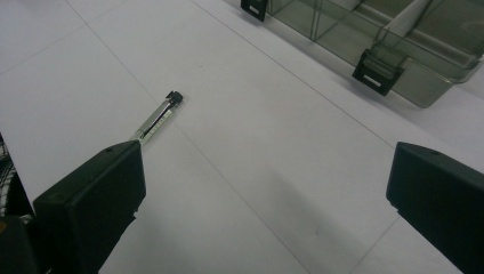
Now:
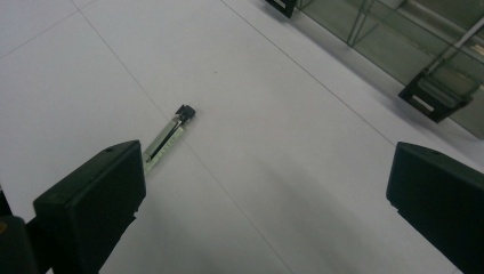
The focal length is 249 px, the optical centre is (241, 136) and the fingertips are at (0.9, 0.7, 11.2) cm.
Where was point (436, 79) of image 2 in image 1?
[375, 56]
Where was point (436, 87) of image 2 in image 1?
[377, 63]
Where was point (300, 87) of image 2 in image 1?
[272, 75]
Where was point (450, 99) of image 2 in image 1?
[388, 72]
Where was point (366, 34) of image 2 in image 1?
[327, 31]
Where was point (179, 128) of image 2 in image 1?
[168, 110]
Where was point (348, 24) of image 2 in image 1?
[308, 22]
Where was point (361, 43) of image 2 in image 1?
[322, 39]
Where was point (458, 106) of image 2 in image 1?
[395, 77]
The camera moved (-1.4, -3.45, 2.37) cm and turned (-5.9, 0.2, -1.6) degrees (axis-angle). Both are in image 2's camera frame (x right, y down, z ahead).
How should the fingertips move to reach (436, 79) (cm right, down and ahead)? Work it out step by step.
Match in image 1: (375, 56)
Lens distortion: small
Without the rotation = (375, 56) rotated by (5.9, -0.2, 1.6) degrees = (382, 31)
Disparity in x = 382 - 436 = -54 px
Pixels from centre = 382 - 241 = 141 px
Depth = (focal length × move right - pixels from centre × move ahead) / disparity = (249 × (-1.4) - 141 × 2.37) / (-54) = (-348.6 - 334.17) / (-54) = -682.77 / (-54) = 12.6 cm
Right of the camera = (x - centre x) × depth / focal length = (436 - 241) × 12.6 / 249 = 9.9 cm
Down from the camera = (y - centre y) × depth / focal length = (79 - 136) × 12.6 / 249 = -2.9 cm
From the fingertips = (right, down, depth) - fingertips = (9.9, -2.9, 12.6) - (0.9, 0.7, 11.2) = (9.0, -3.6, 1.4) cm
Is that point where the fingertips would close? no
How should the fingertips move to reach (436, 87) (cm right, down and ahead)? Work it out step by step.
Match in image 1: (377, 63)
Lens distortion: small
Without the rotation = (377, 63) rotated by (5.9, -0.2, 1.6) degrees = (383, 38)
Disparity in x = 383 - 436 = -53 px
Pixels from centre = 383 - 241 = 142 px
Depth = (focal length × move right - pixels from centre × move ahead) / disparity = (249 × (-1.4) - 142 × 2.37) / (-53) = (-348.6 - 336.54) / (-53) = -685.14 / (-53) = 12.9 cm
Right of the camera = (x - centre x) × depth / focal length = (436 - 241) × 12.9 / 249 = 10.1 cm
Down from the camera = (y - centre y) × depth / focal length = (87 - 136) × 12.9 / 249 = -2.5 cm
From the fingertips = (right, down, depth) - fingertips = (10.1, -2.5, 12.9) - (0.9, 0.7, 11.2) = (9.2, -3.2, 1.7) cm
Is that point where the fingertips would close? no
